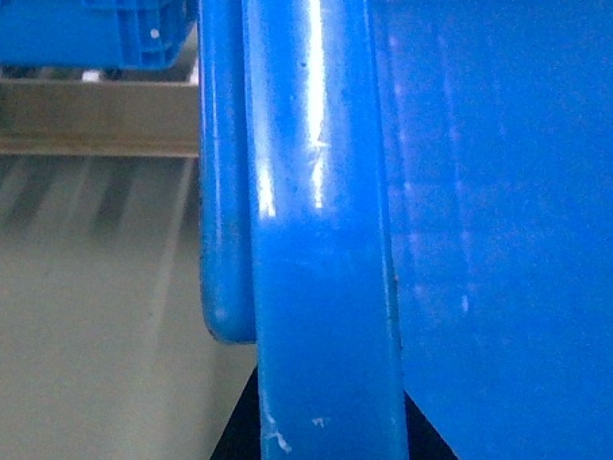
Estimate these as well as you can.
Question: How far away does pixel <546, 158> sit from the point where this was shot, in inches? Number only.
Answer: 9.1

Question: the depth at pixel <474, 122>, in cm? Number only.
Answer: 23.3

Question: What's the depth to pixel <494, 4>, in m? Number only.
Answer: 0.244

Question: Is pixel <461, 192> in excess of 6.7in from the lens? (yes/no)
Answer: Yes

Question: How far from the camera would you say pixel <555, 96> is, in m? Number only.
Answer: 0.237

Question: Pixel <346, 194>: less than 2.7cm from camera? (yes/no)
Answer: No

